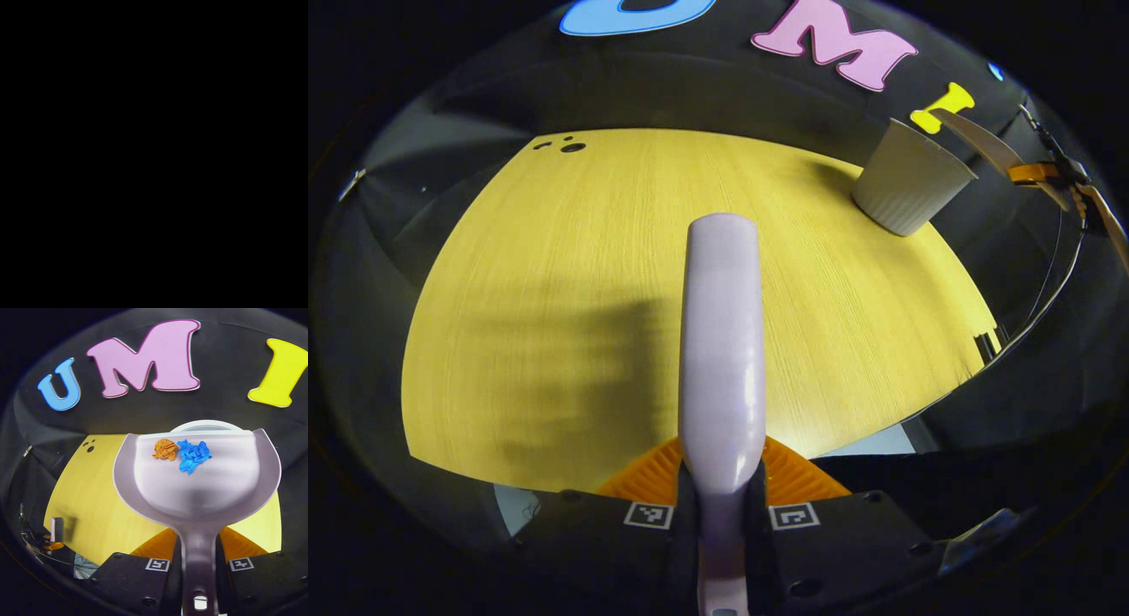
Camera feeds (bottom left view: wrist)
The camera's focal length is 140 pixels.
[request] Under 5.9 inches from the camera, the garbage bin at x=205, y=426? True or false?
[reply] false
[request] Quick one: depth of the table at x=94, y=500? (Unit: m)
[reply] 0.519 meters
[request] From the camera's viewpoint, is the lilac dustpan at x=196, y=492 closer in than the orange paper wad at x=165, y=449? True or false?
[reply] true
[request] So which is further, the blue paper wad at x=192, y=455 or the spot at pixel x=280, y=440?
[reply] the spot at pixel x=280, y=440
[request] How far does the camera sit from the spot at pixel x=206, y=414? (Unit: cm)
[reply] 44.7 centimeters
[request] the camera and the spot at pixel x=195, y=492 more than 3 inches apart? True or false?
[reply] true
